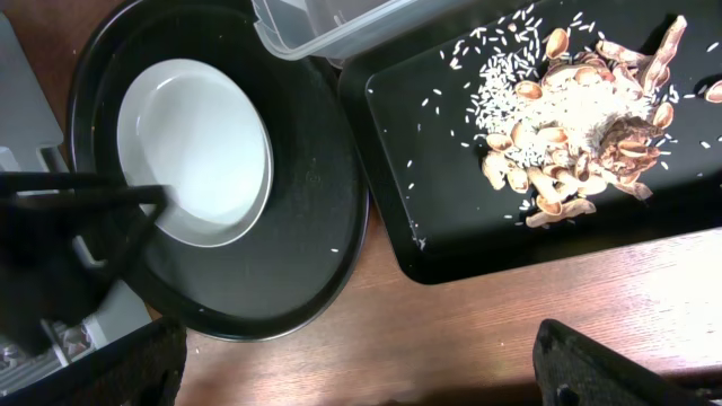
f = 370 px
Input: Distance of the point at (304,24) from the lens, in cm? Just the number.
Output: 26.1
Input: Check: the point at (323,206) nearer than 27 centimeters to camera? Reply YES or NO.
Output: NO
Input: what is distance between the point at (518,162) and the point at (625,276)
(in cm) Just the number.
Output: 12.5
